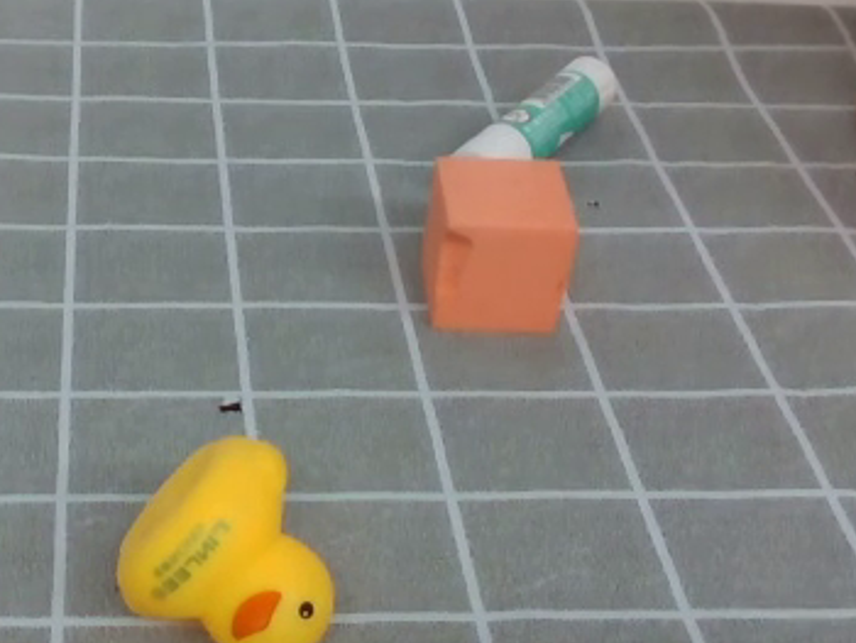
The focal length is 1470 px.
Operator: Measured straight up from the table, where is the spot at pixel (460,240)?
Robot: around 0.030 metres
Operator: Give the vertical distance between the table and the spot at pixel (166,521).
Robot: around 0.026 metres
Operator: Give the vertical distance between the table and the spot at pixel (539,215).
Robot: around 0.035 metres
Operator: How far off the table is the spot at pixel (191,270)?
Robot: around 0.000 metres
